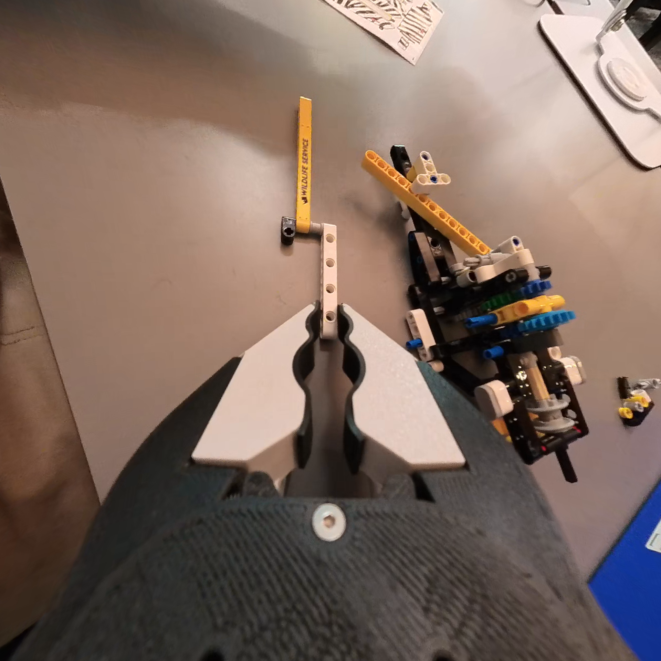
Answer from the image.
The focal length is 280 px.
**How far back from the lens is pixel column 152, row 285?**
Its depth is about 136 millimeters.

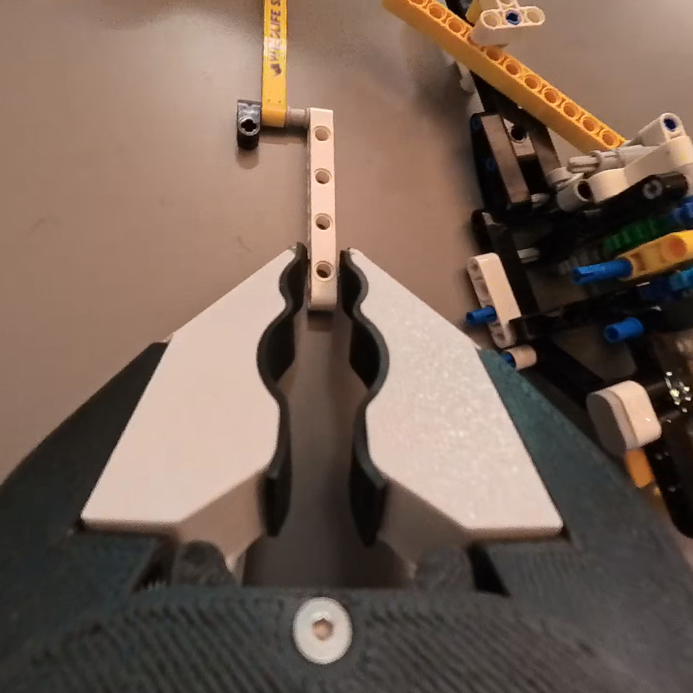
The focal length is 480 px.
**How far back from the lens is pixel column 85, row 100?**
Its depth is about 145 millimeters.

